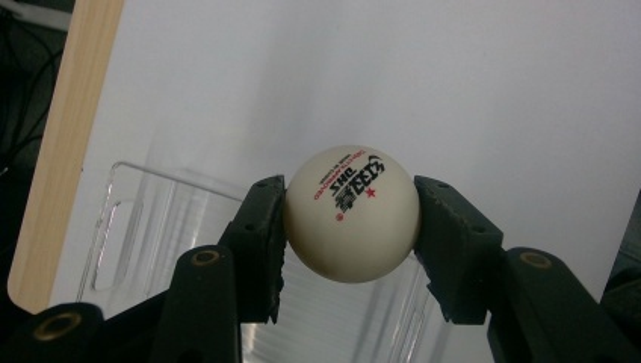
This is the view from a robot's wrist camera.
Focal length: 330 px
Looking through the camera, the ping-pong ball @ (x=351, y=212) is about 7.5 cm away.
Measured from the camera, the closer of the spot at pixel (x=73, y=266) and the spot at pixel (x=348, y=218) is the spot at pixel (x=348, y=218).
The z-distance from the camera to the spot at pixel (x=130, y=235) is 35.6 cm.
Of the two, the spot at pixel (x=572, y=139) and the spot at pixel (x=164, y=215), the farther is the spot at pixel (x=164, y=215).
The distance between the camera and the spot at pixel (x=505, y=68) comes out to 26.4 cm.
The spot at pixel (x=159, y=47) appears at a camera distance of 34.7 cm.
